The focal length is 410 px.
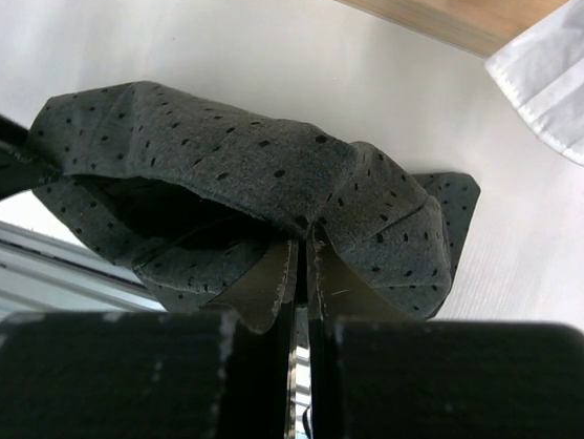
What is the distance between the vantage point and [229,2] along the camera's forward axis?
1.418 ft

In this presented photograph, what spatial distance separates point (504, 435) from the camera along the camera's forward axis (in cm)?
3.5

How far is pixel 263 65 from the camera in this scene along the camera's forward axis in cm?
43.5

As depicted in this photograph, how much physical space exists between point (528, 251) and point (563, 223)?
4.5 cm

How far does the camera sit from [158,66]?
438 millimetres

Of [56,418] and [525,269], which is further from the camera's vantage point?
[525,269]

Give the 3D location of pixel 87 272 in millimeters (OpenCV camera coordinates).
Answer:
(-204, 53, 424)

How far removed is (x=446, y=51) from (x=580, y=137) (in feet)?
0.88

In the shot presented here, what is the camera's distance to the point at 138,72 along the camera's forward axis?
436 millimetres

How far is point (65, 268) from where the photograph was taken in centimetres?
42.6

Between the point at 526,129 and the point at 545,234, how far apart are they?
0.11m

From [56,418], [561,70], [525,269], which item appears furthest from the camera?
[525,269]

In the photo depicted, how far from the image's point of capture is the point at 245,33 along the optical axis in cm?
43.5

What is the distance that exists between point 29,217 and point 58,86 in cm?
13.8

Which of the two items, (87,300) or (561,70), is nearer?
(561,70)

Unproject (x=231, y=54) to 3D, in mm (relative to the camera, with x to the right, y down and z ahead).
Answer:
(-63, -170, 437)

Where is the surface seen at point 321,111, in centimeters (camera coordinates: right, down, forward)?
(2.9, -10.8, 42.8)

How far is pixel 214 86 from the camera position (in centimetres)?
43.4

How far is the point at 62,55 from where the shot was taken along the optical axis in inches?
17.45

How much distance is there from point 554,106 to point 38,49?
0.48 metres

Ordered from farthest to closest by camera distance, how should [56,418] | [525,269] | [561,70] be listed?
1. [525,269]
2. [561,70]
3. [56,418]

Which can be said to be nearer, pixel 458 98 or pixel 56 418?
pixel 56 418

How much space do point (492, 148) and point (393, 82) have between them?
4.73 inches
